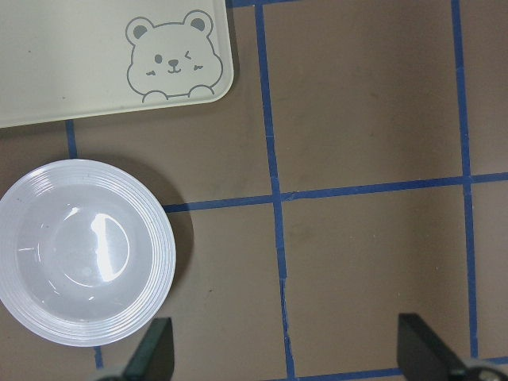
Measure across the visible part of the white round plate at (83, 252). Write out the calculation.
Actual size ≈ 22.7 cm
Opposite edges: (88, 160), (88, 346)
Size in pixels = 346 - 160 = 186 px
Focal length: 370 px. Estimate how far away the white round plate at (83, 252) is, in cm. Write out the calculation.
Distance = focal length × actual size / size in pixels = 370 × 22.7 / 186 = 45.2 cm
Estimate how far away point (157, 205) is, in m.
0.433
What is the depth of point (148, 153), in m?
0.459
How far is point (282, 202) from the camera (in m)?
0.465
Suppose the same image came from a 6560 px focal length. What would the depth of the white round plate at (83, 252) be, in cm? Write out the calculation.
Distance = focal length × actual size / size in pixels = 6560 × 22.7 / 186 = 800.6 cm
